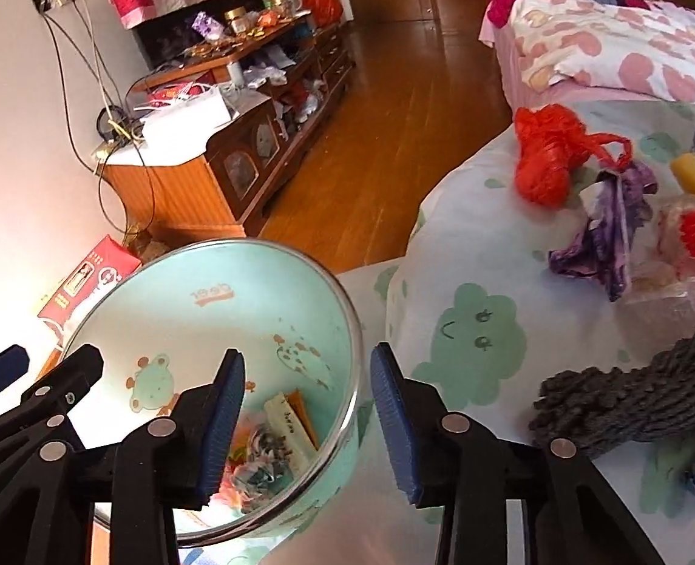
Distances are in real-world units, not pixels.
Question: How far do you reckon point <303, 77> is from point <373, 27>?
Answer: 240.6 centimetres

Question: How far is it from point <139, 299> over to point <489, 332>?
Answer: 26.1 centimetres

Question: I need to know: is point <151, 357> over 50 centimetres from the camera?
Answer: no

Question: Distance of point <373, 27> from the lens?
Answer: 316.2 centimetres

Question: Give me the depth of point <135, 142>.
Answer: 98.6 centimetres

